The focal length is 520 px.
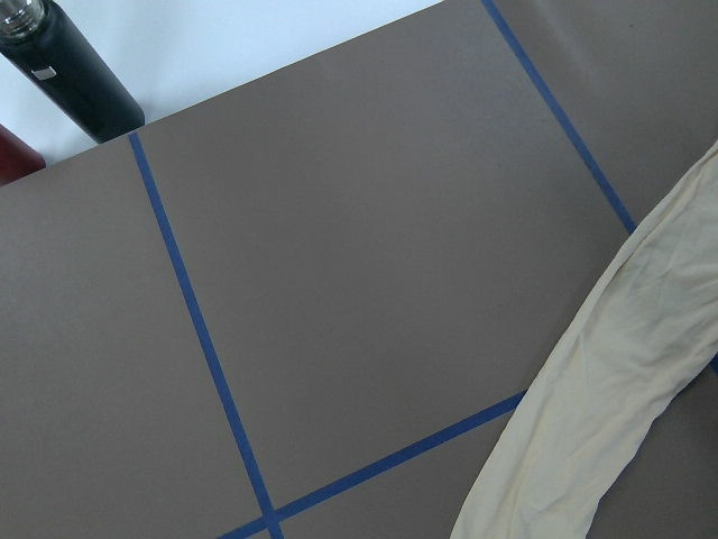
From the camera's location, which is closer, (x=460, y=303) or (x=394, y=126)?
(x=460, y=303)

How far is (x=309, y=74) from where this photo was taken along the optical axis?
0.548m

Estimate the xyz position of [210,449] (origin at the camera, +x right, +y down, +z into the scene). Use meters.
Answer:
(-0.129, 0.154, 0.453)

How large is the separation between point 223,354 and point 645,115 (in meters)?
0.468

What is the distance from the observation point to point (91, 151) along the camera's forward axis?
537 mm

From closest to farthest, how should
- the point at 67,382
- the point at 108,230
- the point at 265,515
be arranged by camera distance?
the point at 265,515 < the point at 67,382 < the point at 108,230

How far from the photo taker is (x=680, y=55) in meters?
0.530

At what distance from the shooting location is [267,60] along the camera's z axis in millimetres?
657

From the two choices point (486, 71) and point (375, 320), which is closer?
point (375, 320)

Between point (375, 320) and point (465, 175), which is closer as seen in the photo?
point (375, 320)

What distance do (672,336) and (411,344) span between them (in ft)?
0.748

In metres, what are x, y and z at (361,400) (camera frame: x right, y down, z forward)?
(0.002, 0.112, 0.457)

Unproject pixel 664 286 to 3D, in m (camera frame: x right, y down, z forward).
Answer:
(0.273, 0.013, 0.467)

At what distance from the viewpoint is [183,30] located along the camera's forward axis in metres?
0.679

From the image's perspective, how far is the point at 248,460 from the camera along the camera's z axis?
0.448m

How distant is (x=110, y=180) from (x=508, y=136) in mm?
401

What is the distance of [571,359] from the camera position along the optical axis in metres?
0.451

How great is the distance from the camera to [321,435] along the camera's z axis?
1.480ft

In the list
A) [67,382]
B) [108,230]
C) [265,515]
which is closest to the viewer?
[265,515]

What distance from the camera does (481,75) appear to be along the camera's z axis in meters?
0.536

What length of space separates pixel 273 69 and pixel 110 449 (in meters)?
0.465

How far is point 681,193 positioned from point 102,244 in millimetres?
556

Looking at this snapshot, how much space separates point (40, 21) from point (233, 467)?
1.461 feet
